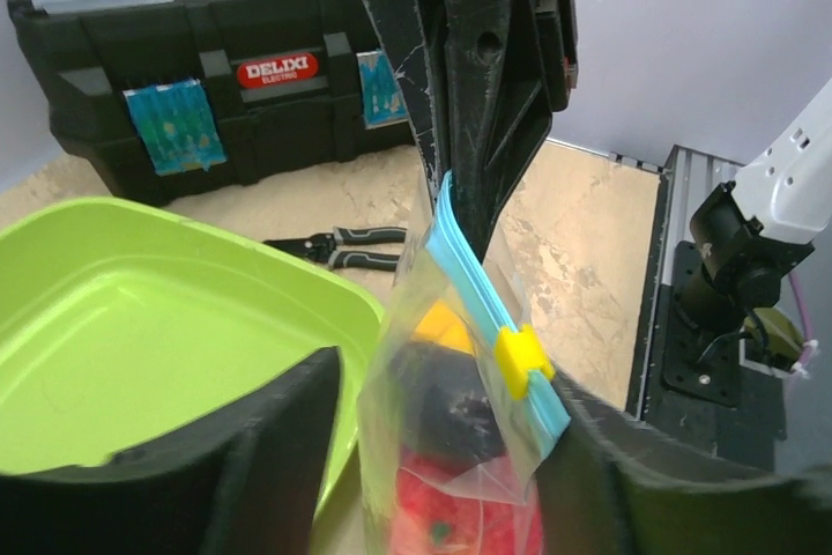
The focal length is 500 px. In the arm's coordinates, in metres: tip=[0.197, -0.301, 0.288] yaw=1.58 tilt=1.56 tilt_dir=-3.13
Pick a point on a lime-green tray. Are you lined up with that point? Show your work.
Lime-green tray: pixel (138, 315)
Where the gripper would land if lowered vertically: below the picture
Error right in the picture ≈ -0.276 m
Error up in the picture ≈ 0.203 m
Picture right, in the arm's axes = (cos(yaw), sin(yaw)) = (cos(1.58), sin(1.58)) = (-0.009, 1.000)
Picture up, in the arm's axes = (-sin(yaw), cos(yaw)) = (-1.000, -0.009)
Move = error right × picture right + error up × picture up = -0.276 × (-0.009, 1.000) + 0.203 × (-1.000, -0.009) = (-0.201, -0.278) m
New position = tip + move = (0.197, -0.301) + (-0.201, -0.278) = (-0.004, -0.579) m
Length of the move = √((-0.201)² + (-0.278)²) = 0.343 m
Lined up (within 0.02 m)? 0.343 ≥ 0.02, so no
